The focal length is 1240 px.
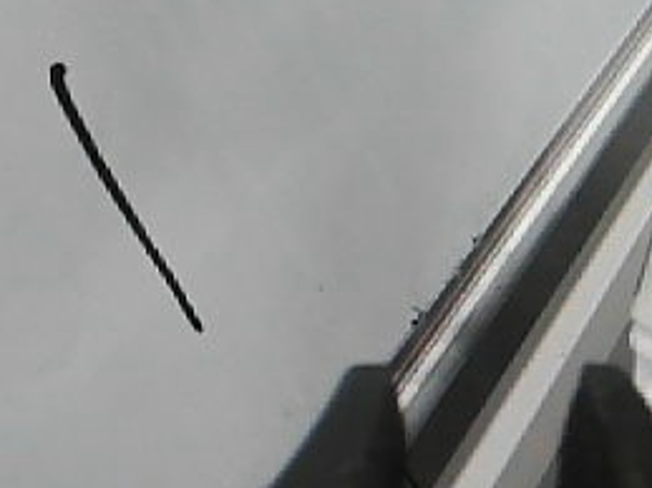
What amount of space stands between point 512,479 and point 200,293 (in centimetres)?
12.9

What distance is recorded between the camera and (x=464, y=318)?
1.174 feet

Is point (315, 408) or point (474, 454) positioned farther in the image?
point (474, 454)

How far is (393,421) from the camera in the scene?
10.0 cm

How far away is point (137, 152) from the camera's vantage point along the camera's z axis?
0.280 metres

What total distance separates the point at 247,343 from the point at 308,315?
0.021 m

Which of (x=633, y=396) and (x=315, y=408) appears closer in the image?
(x=633, y=396)

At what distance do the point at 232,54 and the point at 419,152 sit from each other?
72 millimetres

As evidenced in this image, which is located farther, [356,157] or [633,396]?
[356,157]

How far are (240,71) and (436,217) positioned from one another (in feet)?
0.269

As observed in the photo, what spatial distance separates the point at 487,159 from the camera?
1.217 ft

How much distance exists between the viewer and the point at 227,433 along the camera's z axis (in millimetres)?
300

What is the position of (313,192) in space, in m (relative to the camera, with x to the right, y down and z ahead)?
(-0.003, -0.013, 0.319)

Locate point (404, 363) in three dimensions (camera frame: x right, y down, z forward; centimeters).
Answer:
(2.1, 3.2, 34.4)

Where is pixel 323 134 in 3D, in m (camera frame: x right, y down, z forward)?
(-0.001, -0.028, 0.321)

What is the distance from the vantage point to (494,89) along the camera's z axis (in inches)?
14.71

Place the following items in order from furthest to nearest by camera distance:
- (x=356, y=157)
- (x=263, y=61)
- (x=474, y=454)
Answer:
(x=474, y=454) → (x=356, y=157) → (x=263, y=61)

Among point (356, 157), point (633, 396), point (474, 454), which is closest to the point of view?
point (633, 396)

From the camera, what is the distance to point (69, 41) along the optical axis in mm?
267

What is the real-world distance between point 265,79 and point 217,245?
0.043 m

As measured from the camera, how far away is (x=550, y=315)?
0.403 m

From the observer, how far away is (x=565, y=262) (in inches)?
16.01

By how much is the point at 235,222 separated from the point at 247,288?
0.016 metres
